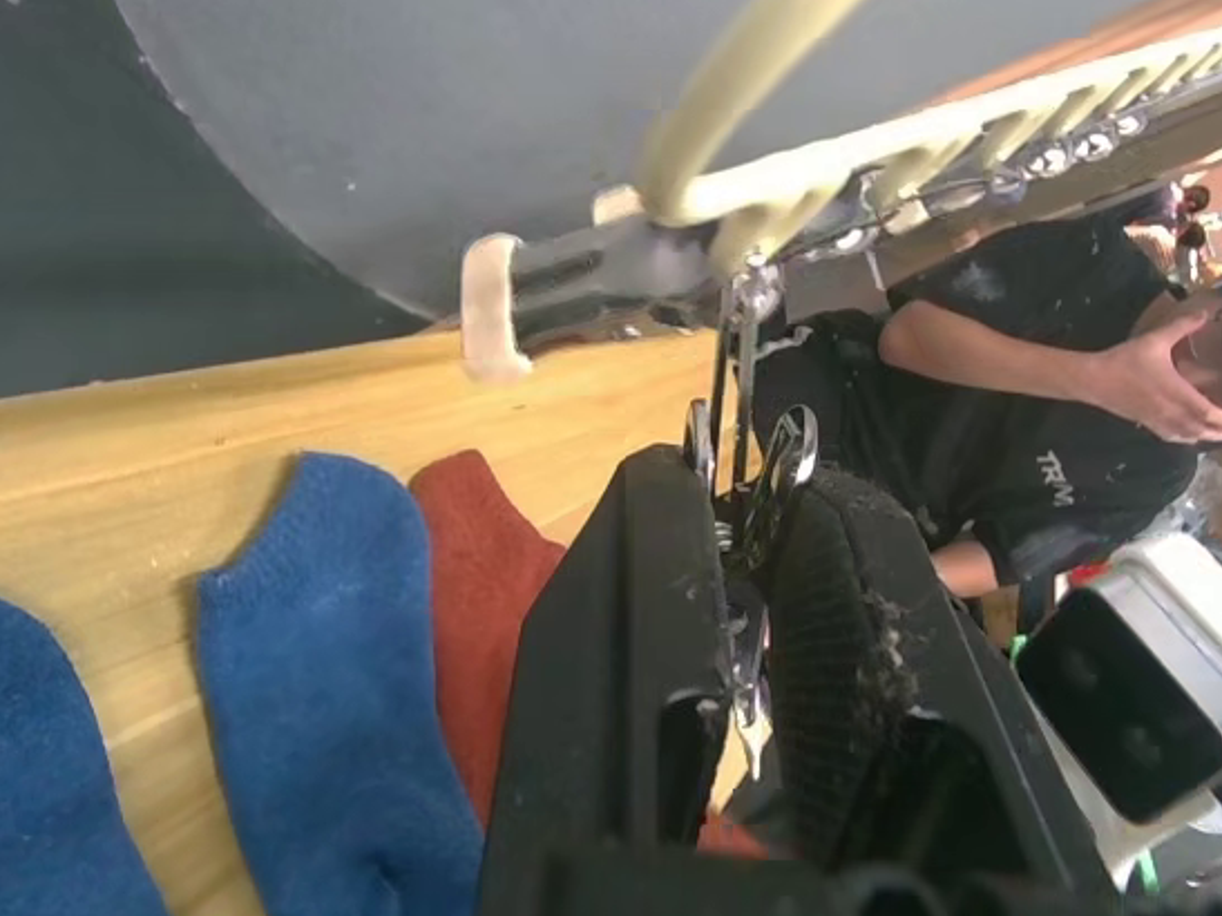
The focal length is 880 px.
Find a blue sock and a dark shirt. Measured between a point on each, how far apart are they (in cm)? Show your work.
Blue sock: pixel (356, 827), depth ≈ 27.3 cm
Dark shirt: pixel (1051, 481), depth ≈ 103.6 cm
Offset across the image ≈ 55.7 cm
Depth offset = 103.6 - 27.3 = 76.3 cm
Distance = √(offset across the image² + depth offset²) = √(55.7² + 76.3²) = 94.5 cm
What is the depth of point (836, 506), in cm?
8.3
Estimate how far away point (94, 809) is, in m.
0.220
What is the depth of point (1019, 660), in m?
0.186
